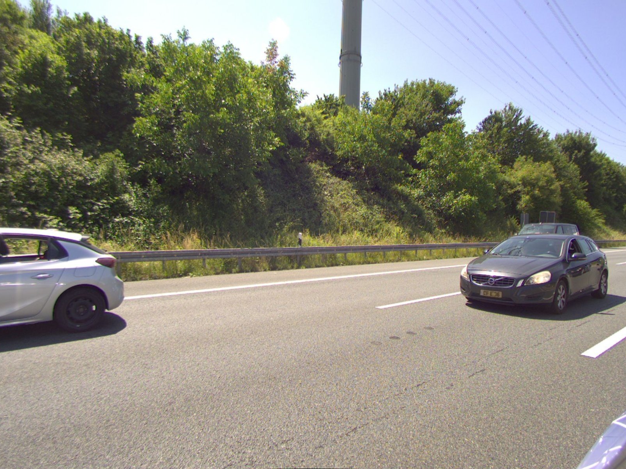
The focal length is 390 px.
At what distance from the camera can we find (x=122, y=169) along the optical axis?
51.0ft

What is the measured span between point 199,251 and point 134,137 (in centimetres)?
811

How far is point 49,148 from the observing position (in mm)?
15681

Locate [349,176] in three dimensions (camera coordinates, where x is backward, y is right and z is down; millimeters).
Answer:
(-28322, 2643, -4062)

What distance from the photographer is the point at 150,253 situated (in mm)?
11900

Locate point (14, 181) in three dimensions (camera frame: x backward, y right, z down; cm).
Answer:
(-1276, -982, -169)

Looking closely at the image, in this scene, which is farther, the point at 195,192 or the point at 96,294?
the point at 195,192

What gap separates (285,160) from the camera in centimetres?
2455

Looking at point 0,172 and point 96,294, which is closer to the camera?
point 96,294

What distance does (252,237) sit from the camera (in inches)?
670

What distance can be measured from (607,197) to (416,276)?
244 ft

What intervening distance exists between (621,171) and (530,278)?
9282cm

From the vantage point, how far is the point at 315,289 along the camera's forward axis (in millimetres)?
9470

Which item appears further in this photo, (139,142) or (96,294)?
(139,142)

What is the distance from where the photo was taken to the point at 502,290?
7.13 m

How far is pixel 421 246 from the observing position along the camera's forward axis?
68.4ft

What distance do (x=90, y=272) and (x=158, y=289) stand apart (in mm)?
3984

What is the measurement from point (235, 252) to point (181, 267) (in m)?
1.99

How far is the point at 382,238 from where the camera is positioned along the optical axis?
2214cm

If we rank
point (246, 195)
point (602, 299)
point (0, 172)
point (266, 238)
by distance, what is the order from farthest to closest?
1. point (246, 195)
2. point (266, 238)
3. point (0, 172)
4. point (602, 299)

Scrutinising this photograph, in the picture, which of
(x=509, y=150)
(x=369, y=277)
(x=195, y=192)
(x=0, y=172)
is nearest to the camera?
(x=369, y=277)

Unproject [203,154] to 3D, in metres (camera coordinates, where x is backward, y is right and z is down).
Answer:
(-19.32, -5.46, -3.85)

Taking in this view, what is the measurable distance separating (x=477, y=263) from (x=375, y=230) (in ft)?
49.4
